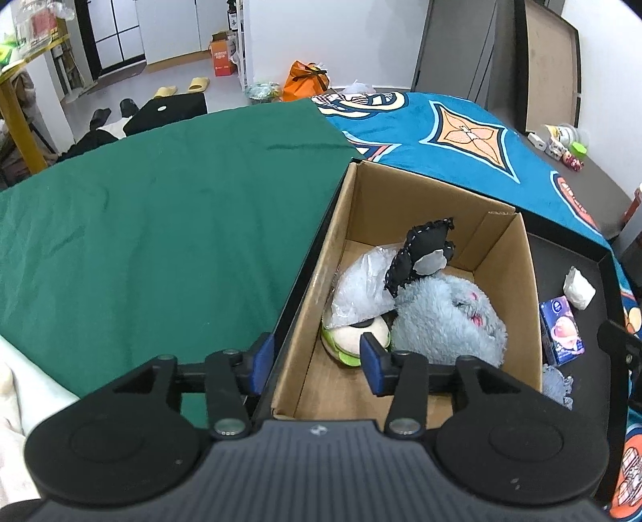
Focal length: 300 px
more distant: the spot at pixel 143,100 or the spot at pixel 126,125: the spot at pixel 143,100
the spot at pixel 462,301 vs the spot at pixel 479,405 closest: the spot at pixel 479,405
the spot at pixel 391,289 observed depth: 0.206 m
est. distance the spot at pixel 352,145 to the spot at pixel 238,214: 0.203 m
proximity winner the spot at pixel 352,145 vs the spot at pixel 238,214: the spot at pixel 238,214
point-to-point distance the spot at pixel 391,289–the spot at pixel 143,100: 2.078 m
est. distance the spot at pixel 126,125 to the spot at pixel 462,301: 1.213 m
